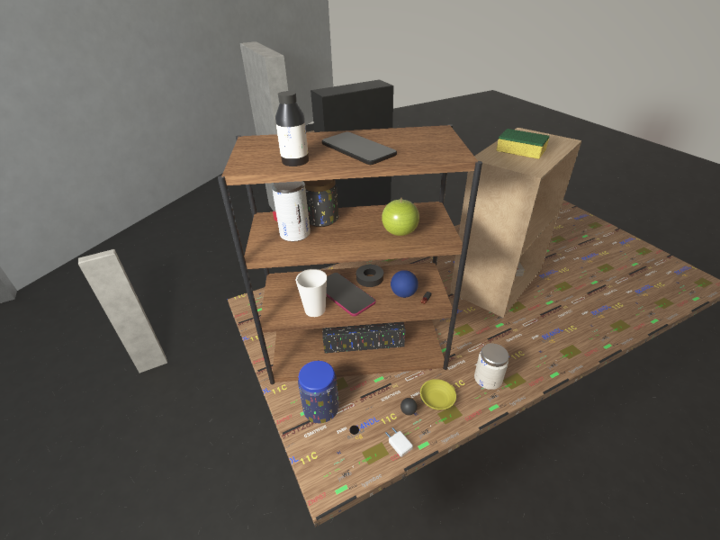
<question>So how far away from us is the plug at (400, 443) in this picture? Answer in cm.</question>
<answer>90.1 centimetres</answer>
<question>How much distance separates the camera from the jar at (491, 366)? Answer in cm.</question>
<answer>97.3 centimetres</answer>
<question>Using depth, how far is the jar at (491, 366) from the bowl at (437, 394)? Answer in cm.</question>
<answer>15.0 centimetres</answer>
<question>If I'm looking through this camera, how far away is the point at (392, 371)? Answer in cm.</question>
<answer>107.0 centimetres</answer>
<question>In this picture, how far from the camera is the point at (473, 296)? Answer in cm.</question>
<answer>125.8 centimetres</answer>
<question>How far away does the bowl at (437, 394) sit from the point where this was shot? Answer in cm.</question>
<answer>101.1 centimetres</answer>
<question>Of the point at (334, 336) and the point at (145, 416), which sits deeper in the scene?</question>
<answer>the point at (145, 416)</answer>
